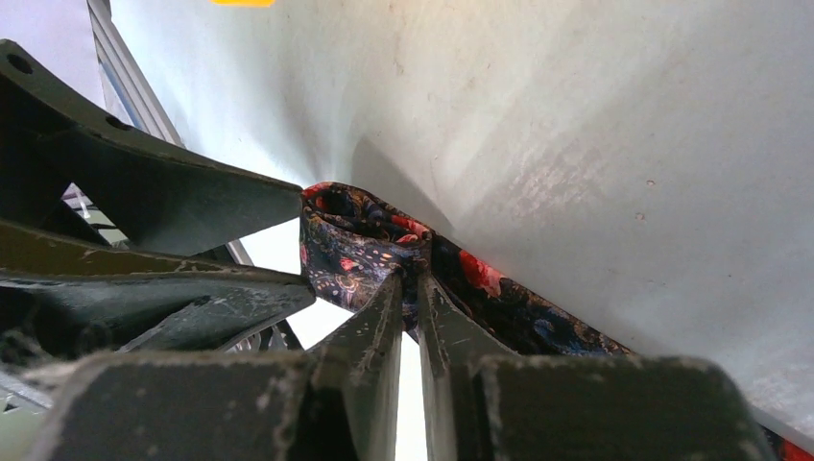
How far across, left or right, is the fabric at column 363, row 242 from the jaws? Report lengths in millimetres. left 15
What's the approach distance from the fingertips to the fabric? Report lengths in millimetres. 6
